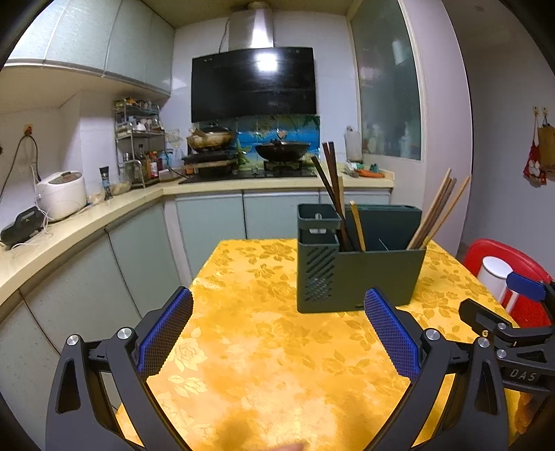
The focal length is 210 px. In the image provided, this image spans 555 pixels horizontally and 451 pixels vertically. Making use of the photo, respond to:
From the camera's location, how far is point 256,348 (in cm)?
26.7

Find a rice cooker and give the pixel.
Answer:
[62, 194]

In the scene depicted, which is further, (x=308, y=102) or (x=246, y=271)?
(x=308, y=102)

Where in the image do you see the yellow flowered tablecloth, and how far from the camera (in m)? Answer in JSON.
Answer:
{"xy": [278, 347], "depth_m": 0.268}

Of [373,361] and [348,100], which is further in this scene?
[348,100]

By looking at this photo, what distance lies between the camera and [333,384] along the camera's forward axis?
204 millimetres

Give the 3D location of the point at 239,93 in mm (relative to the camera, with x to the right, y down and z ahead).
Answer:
(-246, -896, 1180)

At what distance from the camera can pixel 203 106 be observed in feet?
3.953

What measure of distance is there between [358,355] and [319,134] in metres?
1.449

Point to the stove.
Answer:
[282,173]

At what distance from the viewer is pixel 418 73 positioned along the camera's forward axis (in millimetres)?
541

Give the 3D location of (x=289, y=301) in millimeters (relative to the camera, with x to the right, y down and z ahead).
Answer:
(22, 125, 362)

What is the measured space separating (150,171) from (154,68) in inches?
29.89

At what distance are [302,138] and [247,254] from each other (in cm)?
116.0

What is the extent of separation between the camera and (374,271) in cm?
29.3

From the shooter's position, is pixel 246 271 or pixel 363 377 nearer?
pixel 363 377

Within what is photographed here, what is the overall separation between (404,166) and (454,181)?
67.0 cm

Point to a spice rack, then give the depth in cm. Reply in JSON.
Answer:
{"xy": [139, 142], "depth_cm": 112.5}

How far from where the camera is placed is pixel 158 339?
0.064 metres

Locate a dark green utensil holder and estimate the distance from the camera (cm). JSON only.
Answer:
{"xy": [361, 274], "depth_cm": 29.6}

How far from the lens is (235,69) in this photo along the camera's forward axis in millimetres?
1108

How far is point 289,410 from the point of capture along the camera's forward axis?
0.576ft
